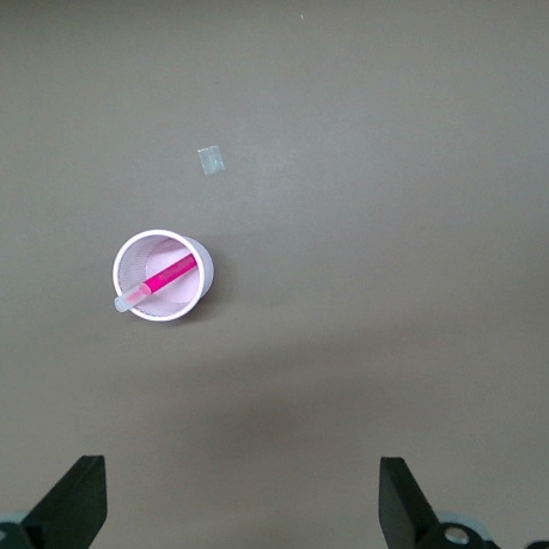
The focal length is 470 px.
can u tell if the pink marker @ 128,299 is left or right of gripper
left

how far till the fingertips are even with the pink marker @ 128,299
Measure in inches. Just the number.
12

